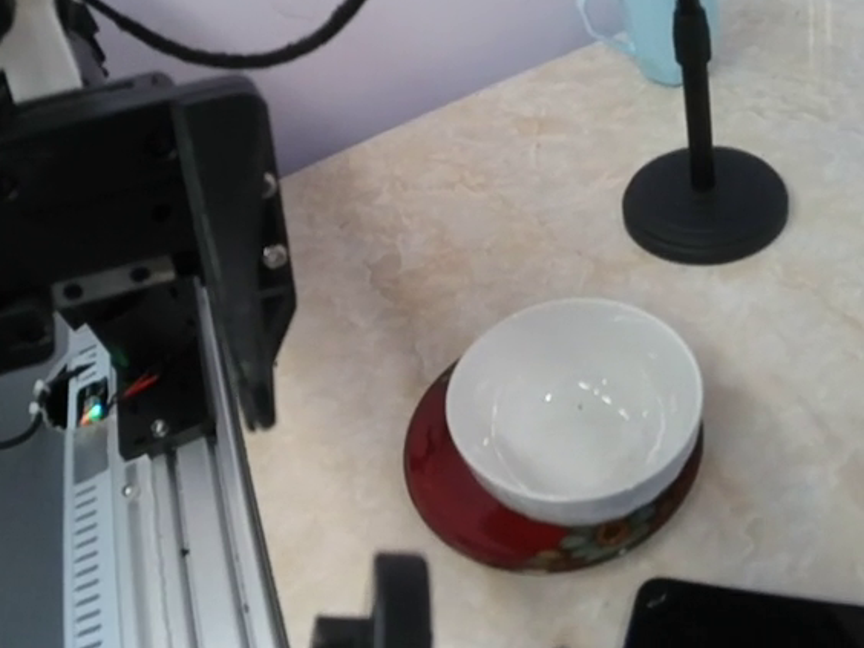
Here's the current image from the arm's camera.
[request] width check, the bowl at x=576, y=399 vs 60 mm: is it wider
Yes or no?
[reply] yes
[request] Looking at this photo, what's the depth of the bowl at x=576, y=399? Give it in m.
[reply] about 0.398 m
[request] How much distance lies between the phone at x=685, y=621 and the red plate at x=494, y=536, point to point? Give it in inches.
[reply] about 3.9 in
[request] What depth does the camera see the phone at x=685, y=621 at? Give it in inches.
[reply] about 12.6 in
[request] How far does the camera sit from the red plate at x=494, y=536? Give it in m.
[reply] about 0.368 m
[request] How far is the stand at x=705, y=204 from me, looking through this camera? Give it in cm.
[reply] about 48.8 cm
